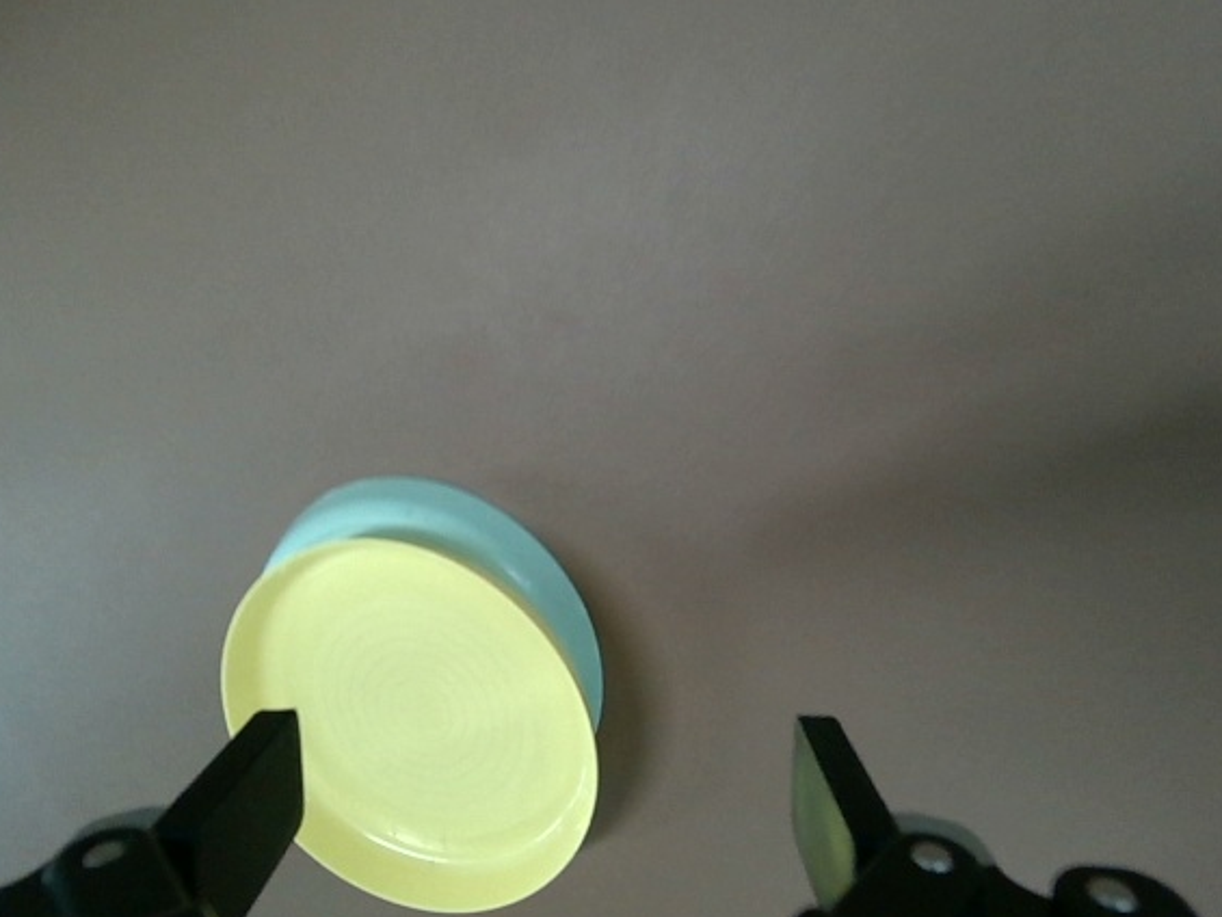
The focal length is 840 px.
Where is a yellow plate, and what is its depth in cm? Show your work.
Position in the image: (416, 740)
Endpoints: (310, 549), (520, 897)
Size in pixels = √((520 - 310)² + (897 - 549)²) = 406 px
True size ≈ 17.3 cm
Distance from the camera = focal length × true size / size in pixels = 840 × 17.3 / 406 = 35.8 cm
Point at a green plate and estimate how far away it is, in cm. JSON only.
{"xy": [483, 524], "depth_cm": 36.7}
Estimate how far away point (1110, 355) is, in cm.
29.5
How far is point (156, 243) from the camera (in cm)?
39.9
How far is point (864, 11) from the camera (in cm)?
29.4
